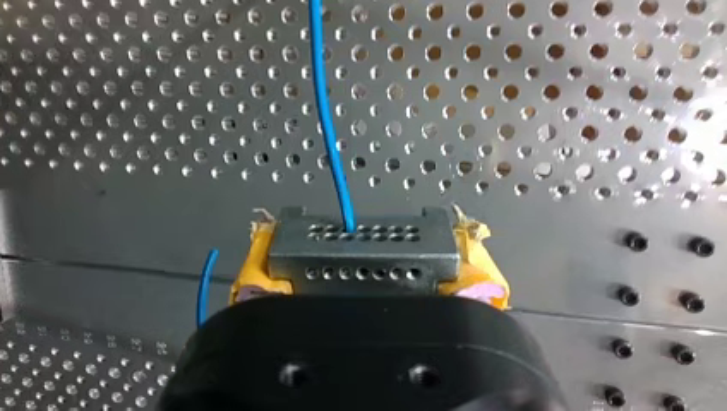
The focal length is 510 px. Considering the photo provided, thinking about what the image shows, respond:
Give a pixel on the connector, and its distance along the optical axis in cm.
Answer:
(360, 252), 11.7 cm

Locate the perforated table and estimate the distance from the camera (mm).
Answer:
(515,129), 278 mm

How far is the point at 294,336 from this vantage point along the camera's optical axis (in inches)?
3.20

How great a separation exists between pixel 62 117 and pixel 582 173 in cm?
33.6

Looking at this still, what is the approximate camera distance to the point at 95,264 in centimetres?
36.6

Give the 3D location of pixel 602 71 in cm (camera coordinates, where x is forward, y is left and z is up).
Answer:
(26.0, -11.9, 7.5)

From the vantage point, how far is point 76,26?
1.105ft

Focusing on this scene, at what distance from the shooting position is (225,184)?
1.064ft

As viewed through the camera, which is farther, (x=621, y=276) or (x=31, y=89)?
(x=31, y=89)

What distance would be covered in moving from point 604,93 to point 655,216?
0.224 ft

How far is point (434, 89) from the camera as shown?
28.3 centimetres

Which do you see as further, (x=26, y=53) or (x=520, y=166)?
(x=26, y=53)

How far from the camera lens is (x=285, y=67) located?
1.007 feet

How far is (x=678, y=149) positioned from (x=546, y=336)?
0.389 feet

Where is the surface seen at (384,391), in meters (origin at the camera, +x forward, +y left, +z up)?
(0.072, -0.003, -0.024)

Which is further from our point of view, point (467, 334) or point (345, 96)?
point (345, 96)

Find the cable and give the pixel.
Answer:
(330, 129)

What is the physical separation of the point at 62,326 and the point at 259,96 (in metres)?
0.231

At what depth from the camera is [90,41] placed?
33.8cm

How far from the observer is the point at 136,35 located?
328 millimetres
